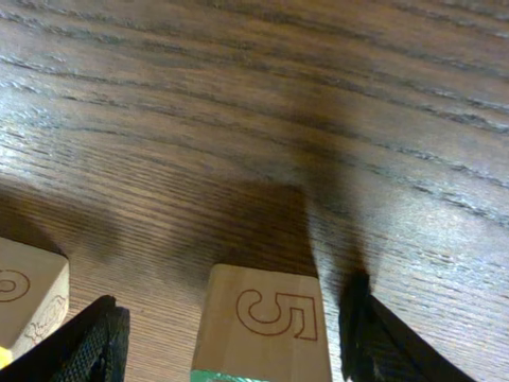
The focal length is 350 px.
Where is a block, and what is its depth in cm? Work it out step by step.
Position in the image: (262, 335)
Edges: (200, 323), (323, 323)
Size in the image = 323 - 200 = 123 px
Actual size ≈ 2.9 cm
Distance from the camera = focal length × actual size / size in the image = 350 × 2.9 / 123 = 8.3 cm
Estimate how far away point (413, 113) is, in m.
0.064
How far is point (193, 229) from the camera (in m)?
0.089
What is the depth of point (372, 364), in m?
0.075
